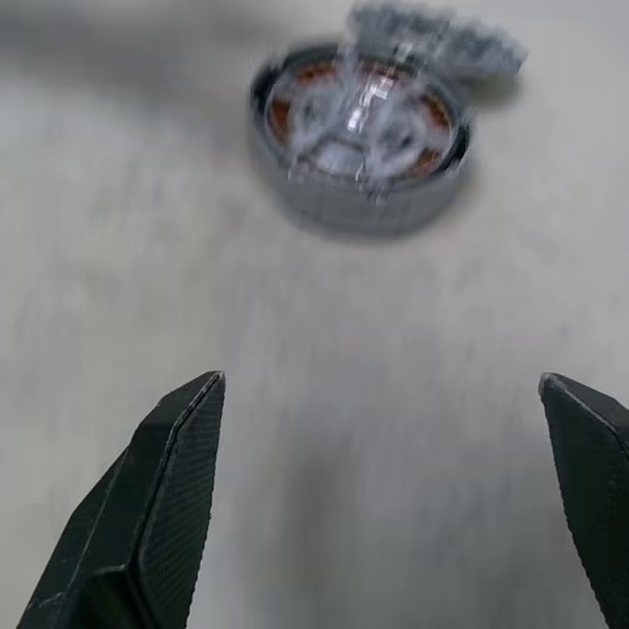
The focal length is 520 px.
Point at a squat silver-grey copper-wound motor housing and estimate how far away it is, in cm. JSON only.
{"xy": [364, 121], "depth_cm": 20.9}
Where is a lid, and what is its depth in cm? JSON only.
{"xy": [469, 49], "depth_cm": 26.0}
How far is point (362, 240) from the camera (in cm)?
20.6
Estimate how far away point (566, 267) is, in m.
0.211
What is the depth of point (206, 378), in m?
0.104
